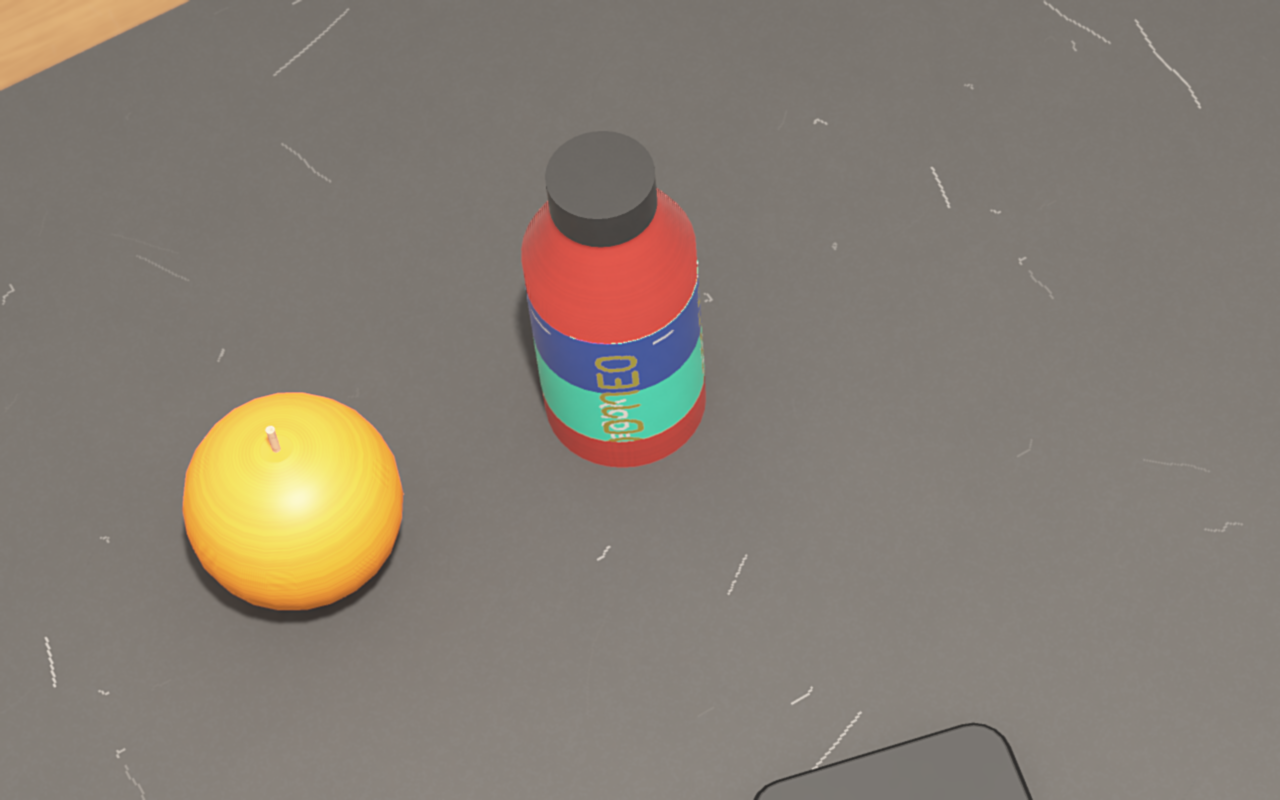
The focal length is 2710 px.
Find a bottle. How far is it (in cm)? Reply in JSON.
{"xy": [614, 305], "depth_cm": 74.8}
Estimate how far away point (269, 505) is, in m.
0.752
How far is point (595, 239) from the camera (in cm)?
73.4
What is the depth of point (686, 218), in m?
0.765
